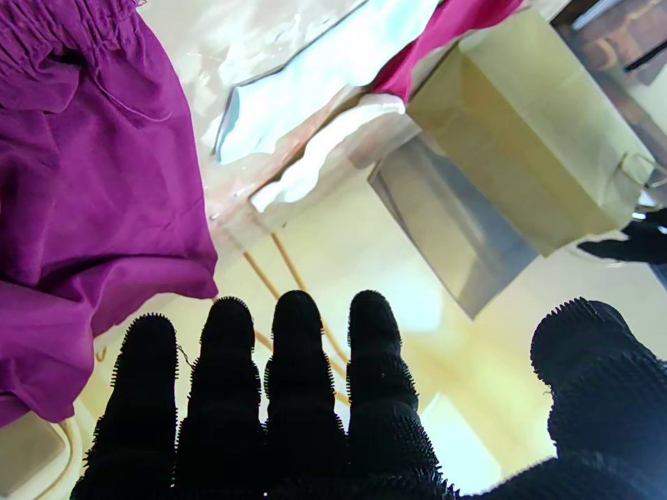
The photo places the spot at pixel (x=365, y=30) at a depth of 24.8cm.
The photo places the spot at pixel (x=594, y=23) at a depth of 162.5cm.
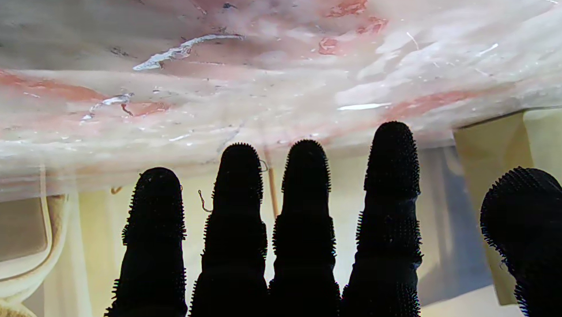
The photo places the spot at pixel (x=132, y=100) at a depth of 14.9cm.
The photo places the spot at pixel (x=12, y=237) at a depth of 45.1cm.
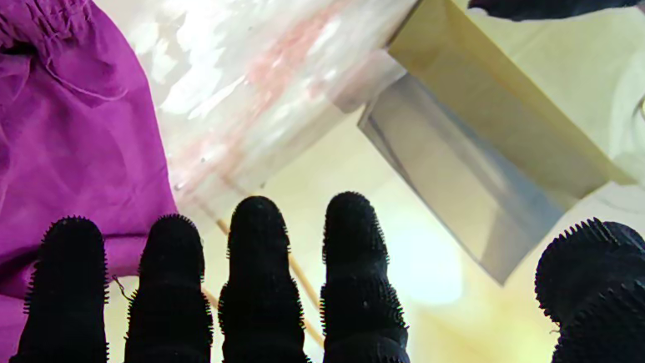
The photo places the spot at pixel (x=497, y=216) at a depth of 86.1cm.
The photo places the spot at pixel (x=224, y=115) at a depth of 30.8cm.
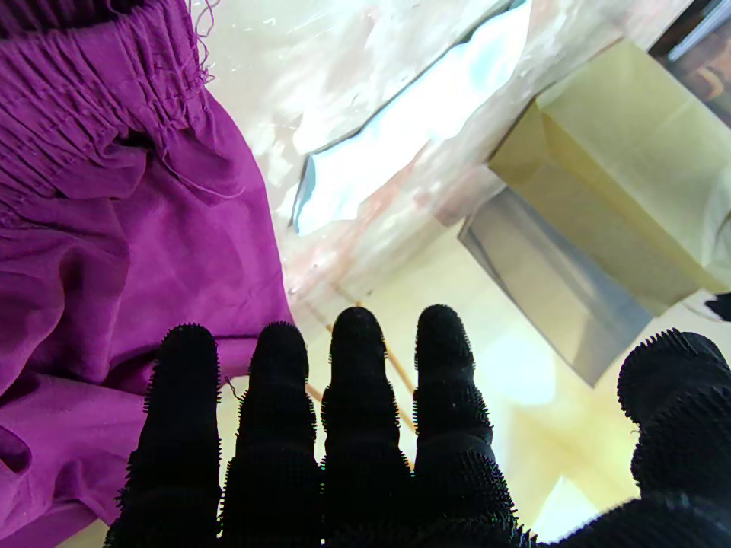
The photo places the spot at pixel (x=468, y=165) at a depth of 46.4cm.
The photo places the spot at pixel (x=600, y=76) at a depth of 46.4cm.
